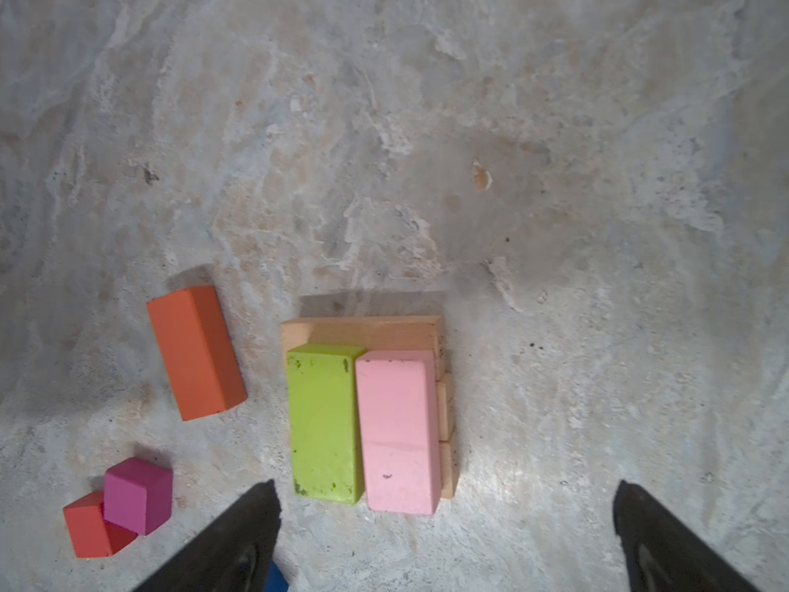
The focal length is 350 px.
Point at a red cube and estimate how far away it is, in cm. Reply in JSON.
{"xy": [100, 538], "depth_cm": 20.3}
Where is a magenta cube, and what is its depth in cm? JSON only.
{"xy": [138, 482], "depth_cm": 19.2}
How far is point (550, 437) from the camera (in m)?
0.155
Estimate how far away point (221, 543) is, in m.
0.071
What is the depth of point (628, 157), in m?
0.135
